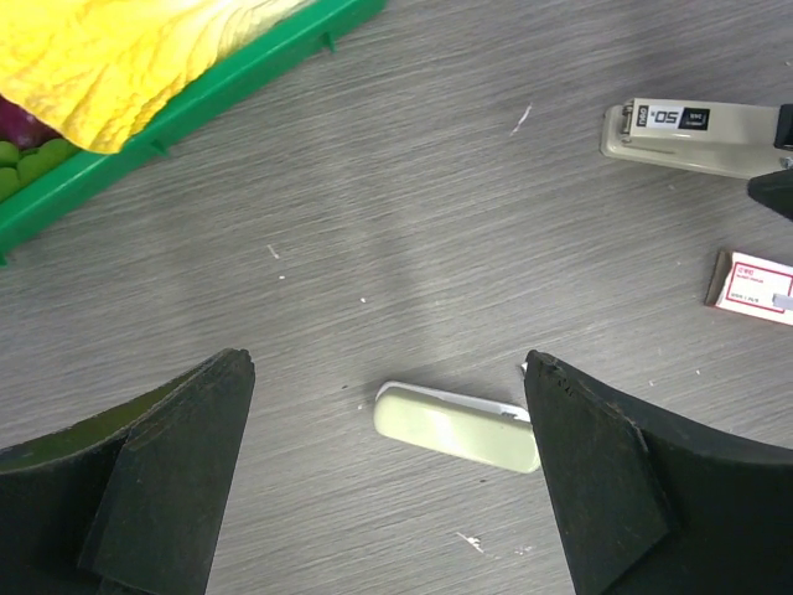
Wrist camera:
Query: Is the stapler at pixel (720,139) further left than the gripper is?
Result: No
Query: What forward distance along the gripper's axis separates the fingertips from the stapler at pixel (720,139)?
Result: Approximately 17.1 cm
